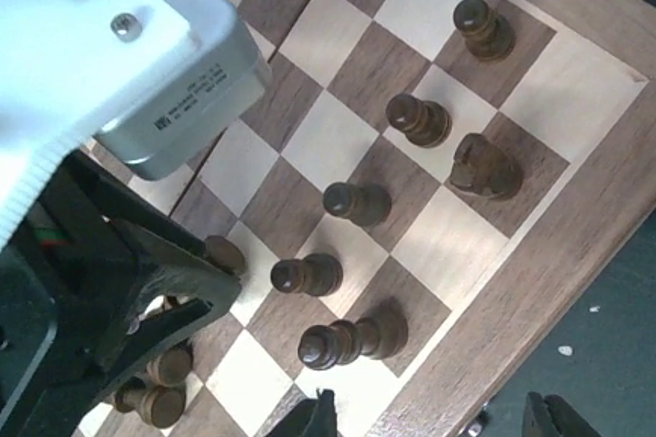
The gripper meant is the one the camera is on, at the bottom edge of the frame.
What is the separation between the fingertips and the board near (608, 96)?
[A] 12.5 centimetres [B] 6.2 centimetres [C] 1.5 centimetres [D] 3.1 centimetres
Answer:
[A] 12.5 centimetres
Vertically, in the tool's frame, how far is it from the tool tip's line to the dark pawn near (487, 32)?
[A] up 4.5 centimetres [B] down 4.5 centimetres
Answer:
[A] up 4.5 centimetres
Tell me whether the dark pawn near (487, 32) sits left of the fingers.
[A] Yes [B] No
Answer:
[B] No
